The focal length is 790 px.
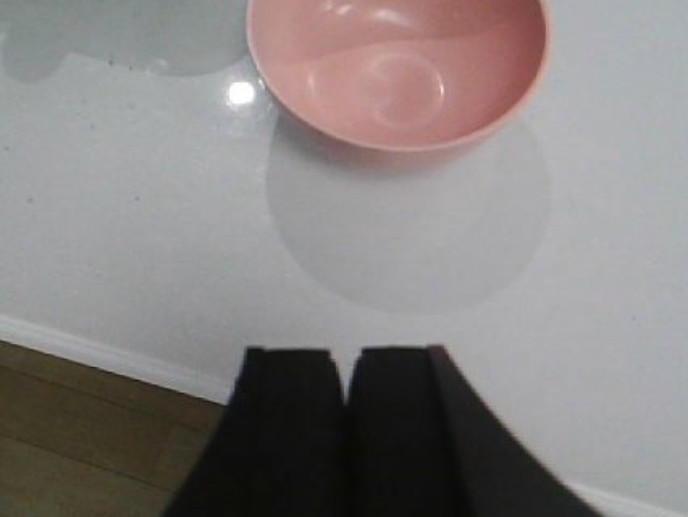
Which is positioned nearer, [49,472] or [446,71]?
[446,71]

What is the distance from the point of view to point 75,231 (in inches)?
14.30

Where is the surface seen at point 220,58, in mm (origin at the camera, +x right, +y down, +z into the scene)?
(-64, -103, 402)

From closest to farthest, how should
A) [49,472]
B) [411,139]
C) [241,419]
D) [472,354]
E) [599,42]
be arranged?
[241,419]
[472,354]
[411,139]
[599,42]
[49,472]

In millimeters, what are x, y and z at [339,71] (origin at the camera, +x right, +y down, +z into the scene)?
(-2, -91, 381)

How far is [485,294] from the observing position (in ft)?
1.186

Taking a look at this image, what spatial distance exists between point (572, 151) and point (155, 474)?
863mm

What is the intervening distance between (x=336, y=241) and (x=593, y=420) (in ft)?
0.438

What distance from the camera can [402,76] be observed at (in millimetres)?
389

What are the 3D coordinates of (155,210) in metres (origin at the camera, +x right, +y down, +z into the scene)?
(-0.088, -0.022, 0.369)

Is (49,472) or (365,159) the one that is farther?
(49,472)

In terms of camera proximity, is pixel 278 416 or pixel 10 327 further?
pixel 10 327

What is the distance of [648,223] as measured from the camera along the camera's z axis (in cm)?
37.8

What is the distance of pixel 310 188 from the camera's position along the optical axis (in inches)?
14.87

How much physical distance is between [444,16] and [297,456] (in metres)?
0.339

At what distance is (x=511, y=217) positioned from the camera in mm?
376

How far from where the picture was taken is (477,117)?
37.7 cm

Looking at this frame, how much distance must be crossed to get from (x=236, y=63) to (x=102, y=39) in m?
0.071

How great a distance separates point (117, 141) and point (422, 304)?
0.166m

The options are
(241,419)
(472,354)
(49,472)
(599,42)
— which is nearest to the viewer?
(241,419)

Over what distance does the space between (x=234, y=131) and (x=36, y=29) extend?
0.120 m

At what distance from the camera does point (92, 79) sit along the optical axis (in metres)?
0.393

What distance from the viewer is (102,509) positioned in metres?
1.077
